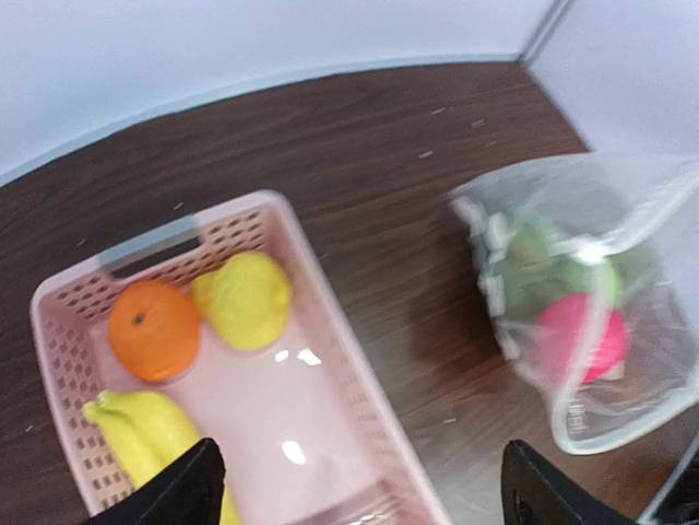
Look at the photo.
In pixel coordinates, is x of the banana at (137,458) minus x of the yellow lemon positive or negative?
Negative
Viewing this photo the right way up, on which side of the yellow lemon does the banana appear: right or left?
Left
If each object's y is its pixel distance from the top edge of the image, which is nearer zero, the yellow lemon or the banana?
The yellow lemon
